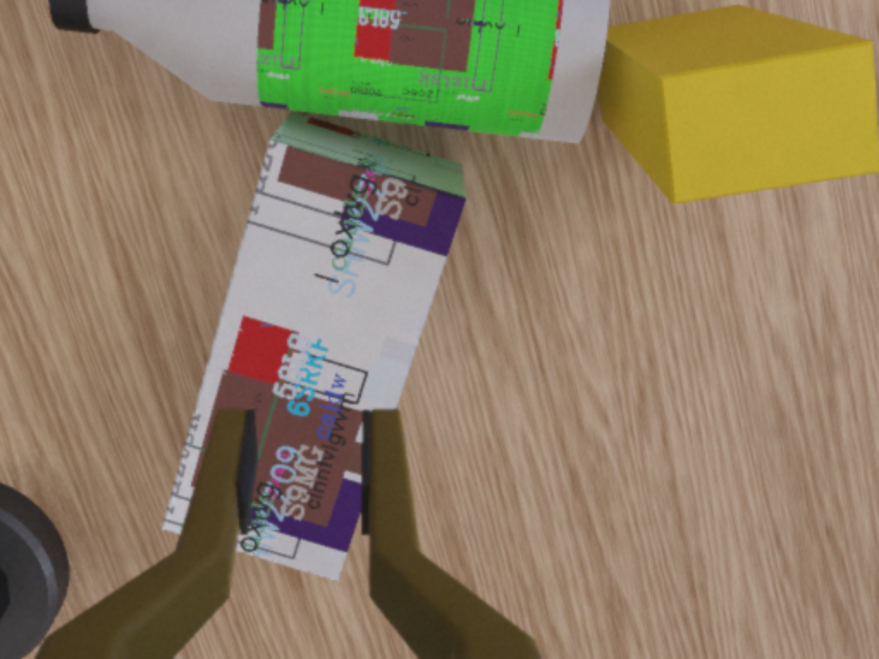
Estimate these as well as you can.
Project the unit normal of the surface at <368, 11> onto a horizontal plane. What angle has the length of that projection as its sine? 11 deg
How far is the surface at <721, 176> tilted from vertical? 90 deg
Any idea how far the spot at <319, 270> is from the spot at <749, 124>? 0.159 m
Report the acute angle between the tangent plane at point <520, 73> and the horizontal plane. 13 deg
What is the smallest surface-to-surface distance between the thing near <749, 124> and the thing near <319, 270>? 0.057 m
